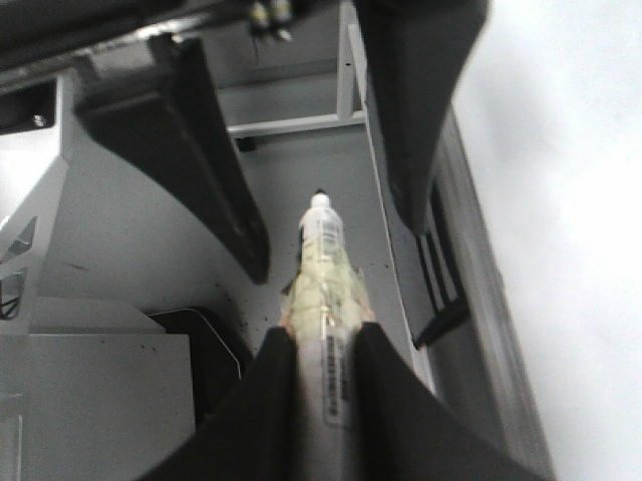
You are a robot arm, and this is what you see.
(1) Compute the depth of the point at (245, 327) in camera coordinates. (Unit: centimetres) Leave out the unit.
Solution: 111.6
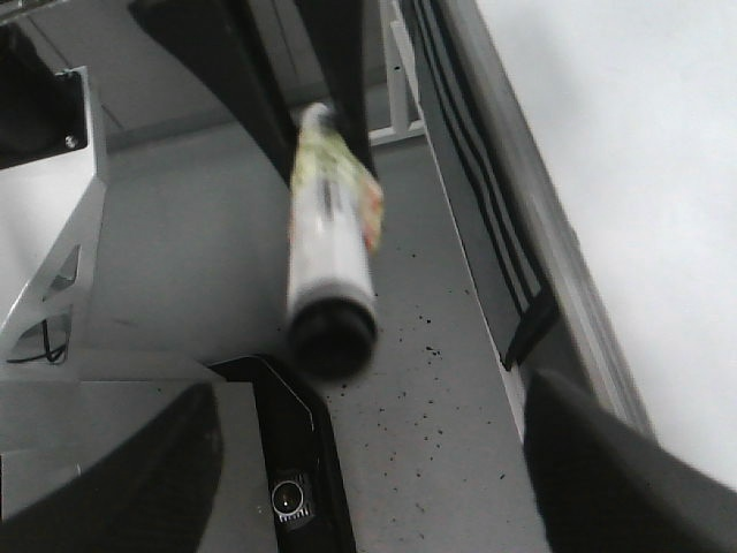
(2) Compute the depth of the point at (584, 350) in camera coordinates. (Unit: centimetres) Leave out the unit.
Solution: 25.8
